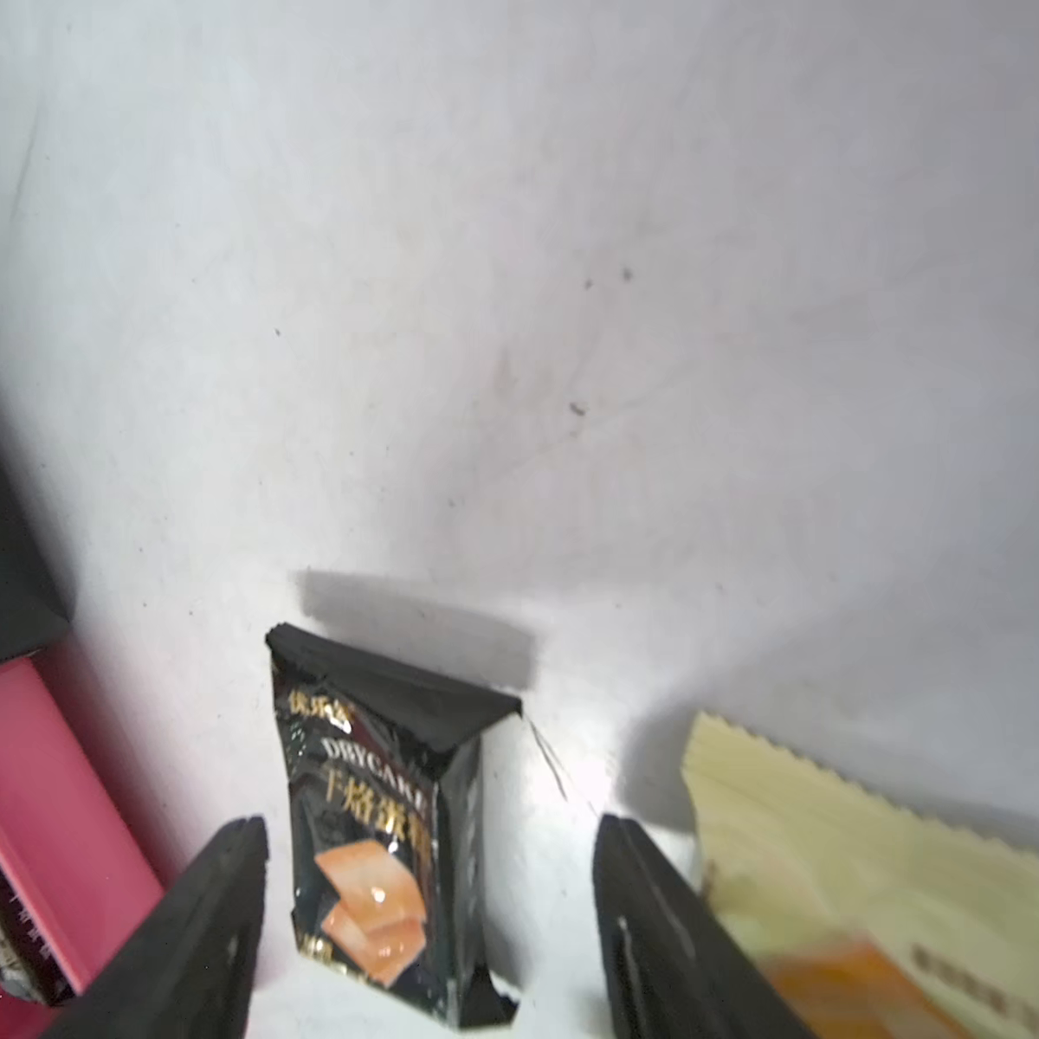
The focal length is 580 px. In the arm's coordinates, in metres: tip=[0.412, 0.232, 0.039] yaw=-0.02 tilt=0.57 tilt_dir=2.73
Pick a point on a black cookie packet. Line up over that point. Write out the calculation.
Black cookie packet: at (379, 723)
Going straight down, the gripper lands at: (459, 827)
Error right in the picture ≈ -0.014 m
Error up in the picture ≈ 0.016 m
Picture right, in the arm's axes = (cos(yaw), sin(yaw)) = (cos(-0.02), sin(-0.02)) = (1.000, -0.020)
Picture up, in the arm's axes = (-sin(yaw), cos(yaw)) = (0.020, 1.000)
Move = error right × picture right + error up × picture up = -0.014 × (1.000, -0.020) + 0.016 × (0.020, 1.000) = (-0.014, 0.016) m
Goal = tip + move = (0.412, 0.232) + (-0.014, 0.016) = (0.398, 0.248) m
Length of the move = √((-0.014)² + 0.016²) = 0.021 m
Already lined up (within 0.02 m)? 0.021 ≥ 0.02, so no
